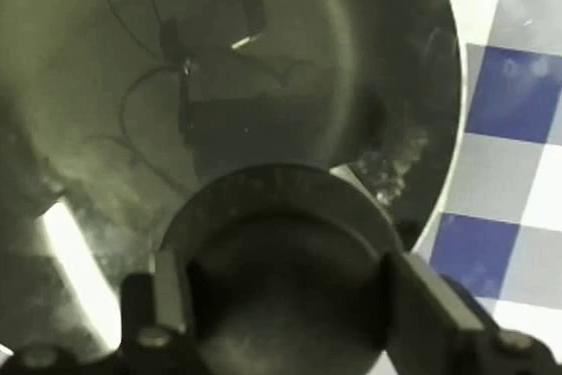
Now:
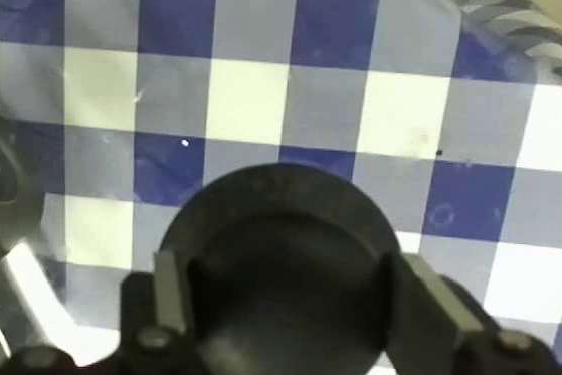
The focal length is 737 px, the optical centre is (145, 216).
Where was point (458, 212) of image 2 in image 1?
out of view
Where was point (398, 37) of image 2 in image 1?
out of view
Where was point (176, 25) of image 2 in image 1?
out of view
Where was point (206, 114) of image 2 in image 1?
out of view
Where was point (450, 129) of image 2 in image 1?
out of view
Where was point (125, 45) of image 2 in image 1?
out of view
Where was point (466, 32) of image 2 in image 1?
out of view
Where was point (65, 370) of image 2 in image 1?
on the gripper
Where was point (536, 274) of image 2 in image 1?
out of view
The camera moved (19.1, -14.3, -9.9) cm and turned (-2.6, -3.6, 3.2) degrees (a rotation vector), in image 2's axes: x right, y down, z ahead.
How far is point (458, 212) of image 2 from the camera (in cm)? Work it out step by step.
In image 1: out of view, so can't triangulate
Depth ≈ 39.7 cm
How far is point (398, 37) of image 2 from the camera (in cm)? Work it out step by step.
In image 1: out of view, so can't triangulate
Depth ≈ 37.0 cm
